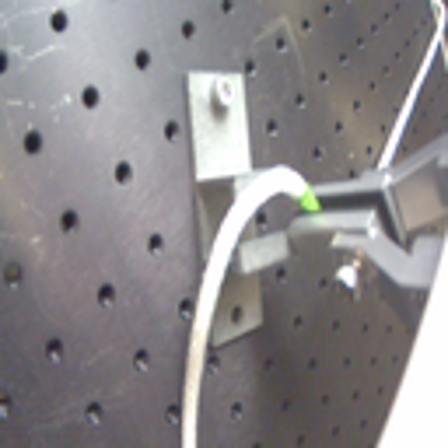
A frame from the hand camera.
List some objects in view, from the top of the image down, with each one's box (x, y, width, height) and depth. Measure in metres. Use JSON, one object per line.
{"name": "silver metal bracket", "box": [189, 74, 73, 272], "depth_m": 0.156}
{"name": "silver metal screw", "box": [214, 77, 20, 35], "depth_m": 0.152}

